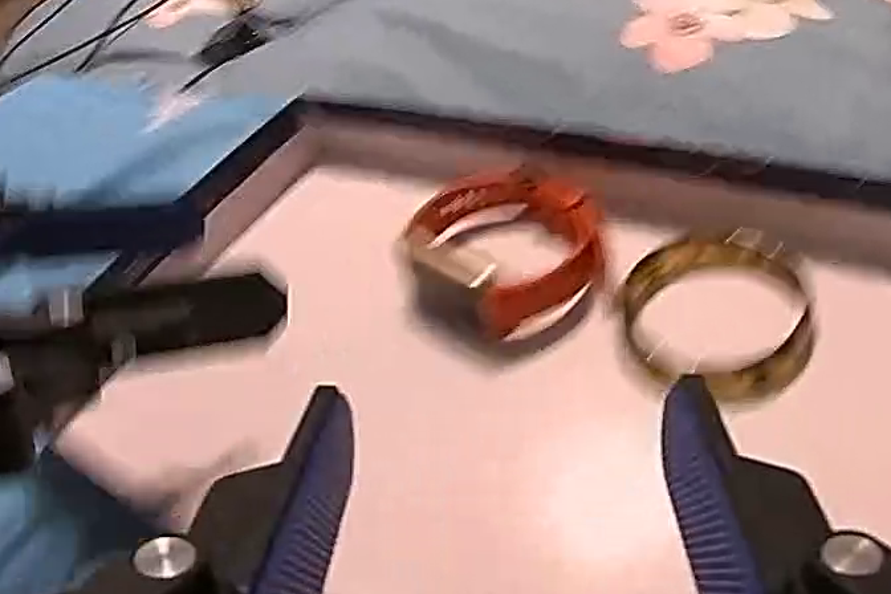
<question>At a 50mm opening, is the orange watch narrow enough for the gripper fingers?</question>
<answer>no</answer>
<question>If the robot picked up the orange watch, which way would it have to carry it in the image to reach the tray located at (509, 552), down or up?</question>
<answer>down</answer>
